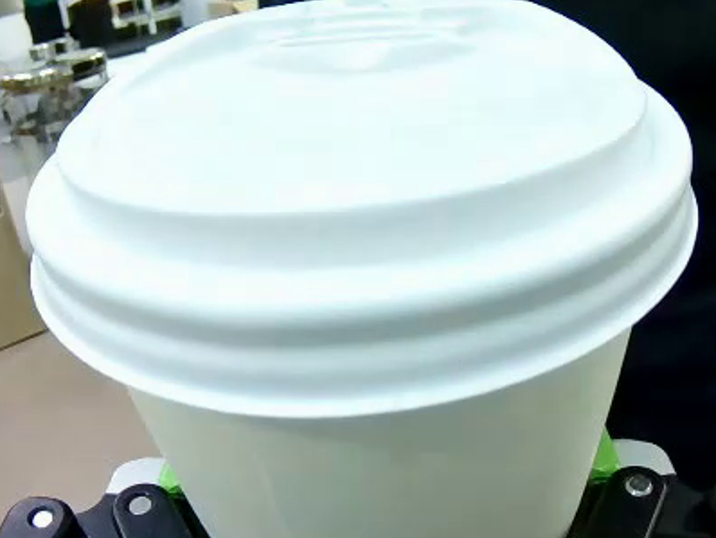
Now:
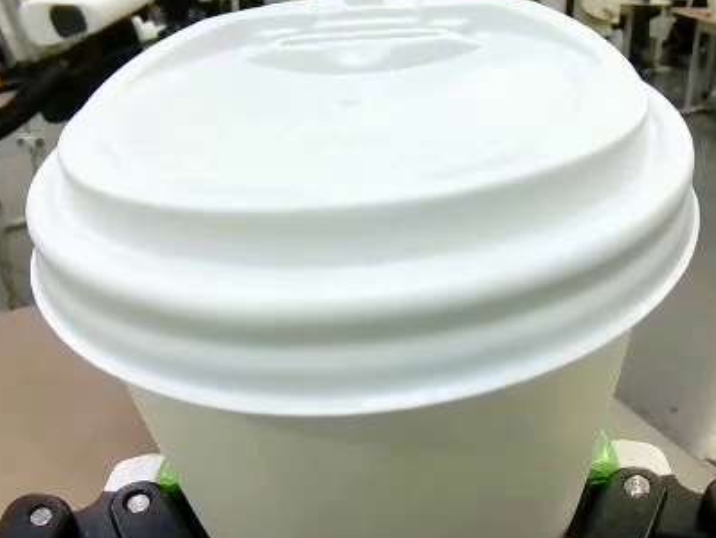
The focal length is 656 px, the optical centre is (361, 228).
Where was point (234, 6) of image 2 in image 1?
[153, 28]
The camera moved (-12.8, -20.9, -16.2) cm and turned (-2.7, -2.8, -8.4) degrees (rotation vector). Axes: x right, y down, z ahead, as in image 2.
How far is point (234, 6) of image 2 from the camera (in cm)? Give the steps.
Match in image 1: (153, 28)
Lens distortion: too large to triangulate
Depth ≈ 495.4 cm
